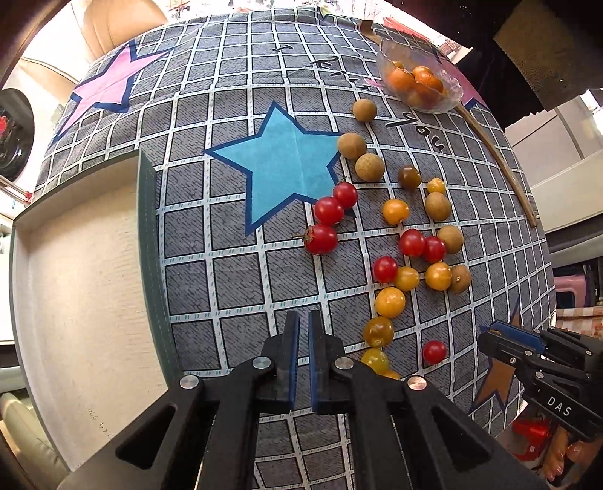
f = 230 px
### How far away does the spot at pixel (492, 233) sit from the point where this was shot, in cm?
21.7 cm.

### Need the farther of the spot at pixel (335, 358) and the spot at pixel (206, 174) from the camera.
The spot at pixel (206, 174).

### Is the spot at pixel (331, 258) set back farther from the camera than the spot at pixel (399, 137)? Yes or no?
No.

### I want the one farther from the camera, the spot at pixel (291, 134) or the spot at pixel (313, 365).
The spot at pixel (291, 134).

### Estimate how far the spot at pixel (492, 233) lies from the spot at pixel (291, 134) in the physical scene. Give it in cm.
25.8 cm.

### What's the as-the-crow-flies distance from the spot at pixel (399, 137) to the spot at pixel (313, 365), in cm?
24.2 cm.

